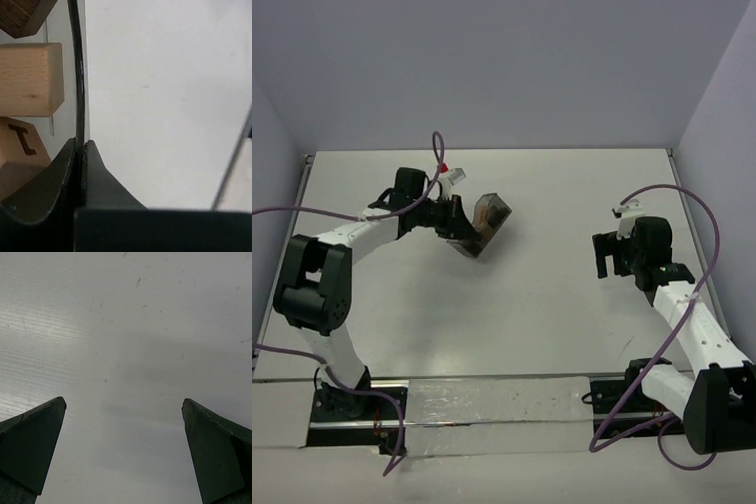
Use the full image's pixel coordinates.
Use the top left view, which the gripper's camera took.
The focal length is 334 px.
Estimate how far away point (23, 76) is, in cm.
13.8
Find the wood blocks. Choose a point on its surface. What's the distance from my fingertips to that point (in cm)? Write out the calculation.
Where the fingertips would meet: at (80, 145), depth: about 14.9 cm
Wood blocks: at (21, 78), depth: about 13.8 cm
Ahead = object depth - fingertip depth = 13.8 - 14.9 = -1.1 cm
Right of the fingertips: about -2.4 cm
Down from the fingertips: about -2.9 cm
Total distance = sqrt(ahead^2 + right^2 + down^2) = sqrt((-1.1)^2 + (-2.4)^2 + (-2.9)^2) = 3.9 cm
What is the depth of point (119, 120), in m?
0.32
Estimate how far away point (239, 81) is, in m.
0.48
